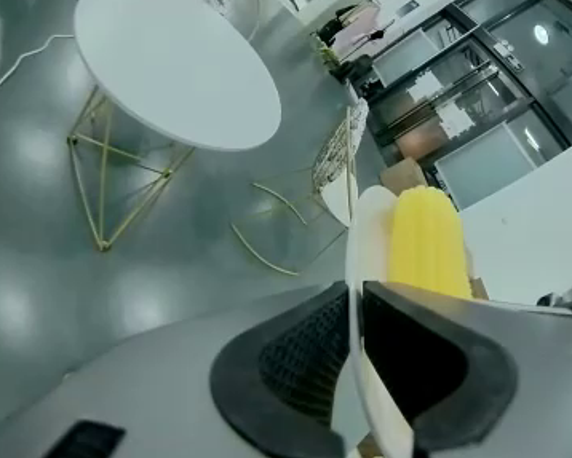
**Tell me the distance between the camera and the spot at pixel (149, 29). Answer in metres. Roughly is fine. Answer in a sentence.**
The camera depth at the spot at pixel (149, 29) is 0.3 metres.

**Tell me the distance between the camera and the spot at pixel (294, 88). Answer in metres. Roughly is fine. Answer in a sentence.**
The camera depth at the spot at pixel (294, 88) is 2.4 metres.

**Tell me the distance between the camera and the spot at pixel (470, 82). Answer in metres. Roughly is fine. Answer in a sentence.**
The camera depth at the spot at pixel (470, 82) is 2.5 metres.

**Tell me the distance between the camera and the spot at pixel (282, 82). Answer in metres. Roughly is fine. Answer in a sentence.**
The camera depth at the spot at pixel (282, 82) is 2.2 metres.

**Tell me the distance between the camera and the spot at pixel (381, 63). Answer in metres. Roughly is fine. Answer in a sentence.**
The camera depth at the spot at pixel (381, 63) is 3.6 metres.

